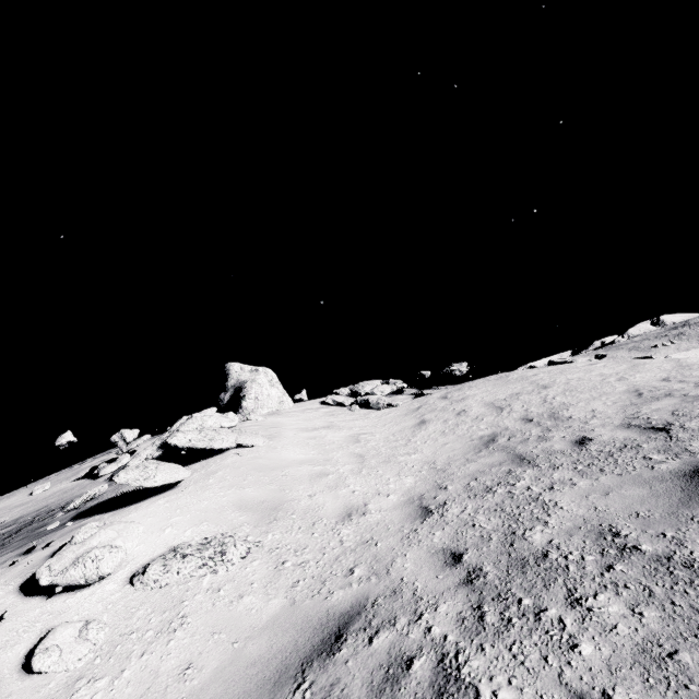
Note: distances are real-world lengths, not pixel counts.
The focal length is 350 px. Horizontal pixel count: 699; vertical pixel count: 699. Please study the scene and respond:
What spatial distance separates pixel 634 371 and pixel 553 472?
27.9ft

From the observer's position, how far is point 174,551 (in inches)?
166

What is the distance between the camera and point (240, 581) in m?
3.85

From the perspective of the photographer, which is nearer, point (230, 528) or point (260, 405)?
point (230, 528)

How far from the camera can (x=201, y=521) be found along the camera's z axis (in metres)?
5.00

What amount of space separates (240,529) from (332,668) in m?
2.67

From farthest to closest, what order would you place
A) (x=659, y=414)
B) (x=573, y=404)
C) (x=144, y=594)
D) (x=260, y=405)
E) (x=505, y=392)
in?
(x=260, y=405), (x=505, y=392), (x=573, y=404), (x=659, y=414), (x=144, y=594)

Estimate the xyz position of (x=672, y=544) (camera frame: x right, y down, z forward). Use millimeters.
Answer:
(2556, 1544, 2768)

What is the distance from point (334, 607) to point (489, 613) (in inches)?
55.8

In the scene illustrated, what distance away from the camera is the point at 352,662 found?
254 centimetres

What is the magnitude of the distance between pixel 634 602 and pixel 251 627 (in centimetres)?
312

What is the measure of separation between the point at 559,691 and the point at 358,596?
1.84m

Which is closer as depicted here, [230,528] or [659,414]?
[230,528]

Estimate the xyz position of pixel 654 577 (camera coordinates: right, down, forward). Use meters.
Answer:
(2.18, 1.63, 2.50)

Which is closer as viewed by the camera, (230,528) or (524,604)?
(524,604)

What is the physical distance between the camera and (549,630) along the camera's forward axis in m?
2.31

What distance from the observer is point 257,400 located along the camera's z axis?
1373 cm

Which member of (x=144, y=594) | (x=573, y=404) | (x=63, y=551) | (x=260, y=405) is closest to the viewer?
(x=144, y=594)

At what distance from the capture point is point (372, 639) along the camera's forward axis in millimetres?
2709

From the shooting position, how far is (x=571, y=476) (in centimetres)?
467

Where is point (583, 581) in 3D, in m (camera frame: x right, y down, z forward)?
(1.79, 1.77, 2.67)

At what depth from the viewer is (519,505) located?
425cm

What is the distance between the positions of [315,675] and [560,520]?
108 inches
